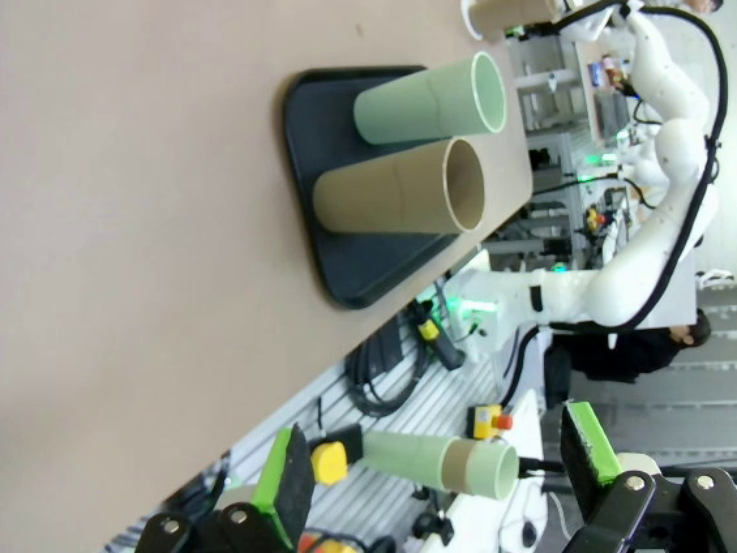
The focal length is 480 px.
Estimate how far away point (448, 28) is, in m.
0.77
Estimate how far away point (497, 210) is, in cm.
89.1
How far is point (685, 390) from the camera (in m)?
3.62
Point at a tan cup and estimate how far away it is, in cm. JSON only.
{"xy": [424, 188], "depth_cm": 39.4}
